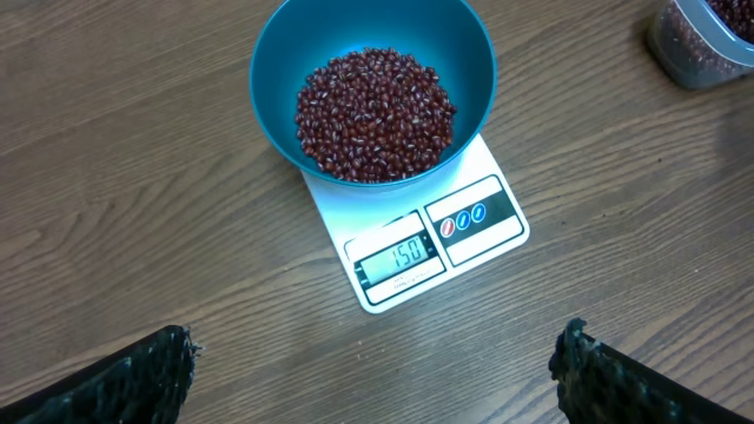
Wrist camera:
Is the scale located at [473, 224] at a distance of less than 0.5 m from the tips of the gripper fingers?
Yes

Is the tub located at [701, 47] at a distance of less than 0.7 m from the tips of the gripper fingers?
Yes

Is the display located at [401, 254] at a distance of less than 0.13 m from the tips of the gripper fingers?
No

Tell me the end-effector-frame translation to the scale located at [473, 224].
Right: 0.078 m; down: 0.075 m; forward: 0.209 m

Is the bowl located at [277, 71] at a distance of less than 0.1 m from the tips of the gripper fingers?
No

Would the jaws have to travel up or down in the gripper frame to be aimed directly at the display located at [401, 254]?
Down

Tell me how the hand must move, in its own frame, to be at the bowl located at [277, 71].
Left: 0.076 m; up: 0.041 m; forward: 0.234 m

